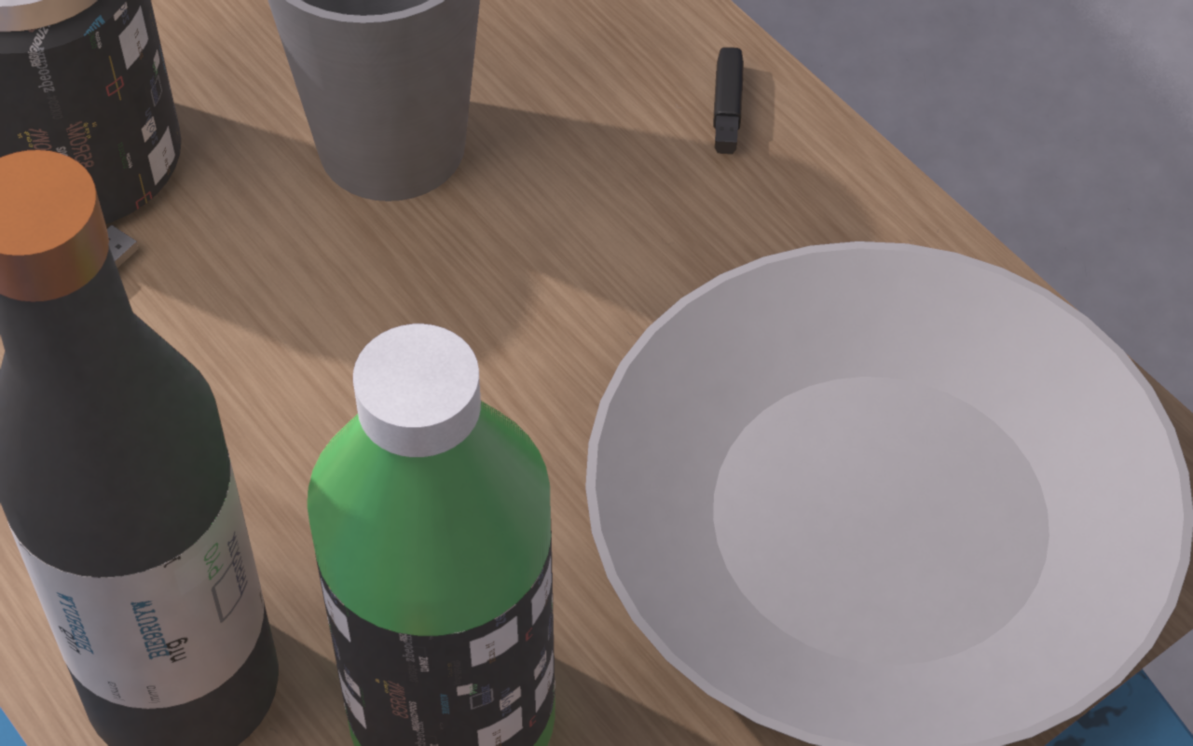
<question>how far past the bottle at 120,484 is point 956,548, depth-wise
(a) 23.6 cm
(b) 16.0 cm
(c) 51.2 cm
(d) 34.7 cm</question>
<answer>b</answer>
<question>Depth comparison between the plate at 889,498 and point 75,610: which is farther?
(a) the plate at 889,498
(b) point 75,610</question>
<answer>a</answer>
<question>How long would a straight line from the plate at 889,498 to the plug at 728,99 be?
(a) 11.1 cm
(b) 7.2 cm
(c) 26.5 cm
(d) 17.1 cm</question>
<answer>d</answer>
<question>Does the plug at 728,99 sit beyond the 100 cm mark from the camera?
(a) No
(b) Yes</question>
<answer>a</answer>
